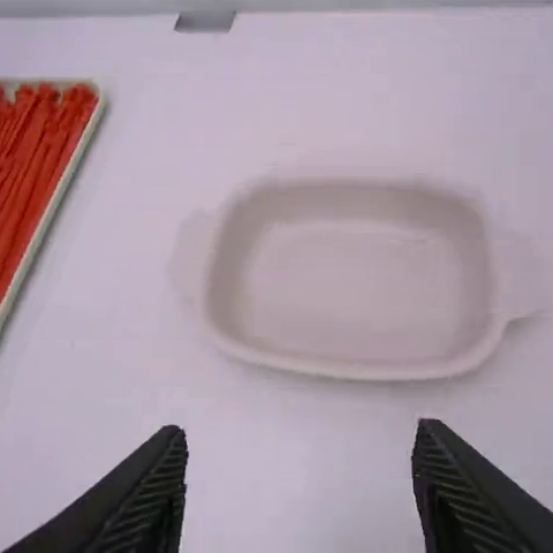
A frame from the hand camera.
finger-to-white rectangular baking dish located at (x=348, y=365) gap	17.8 cm
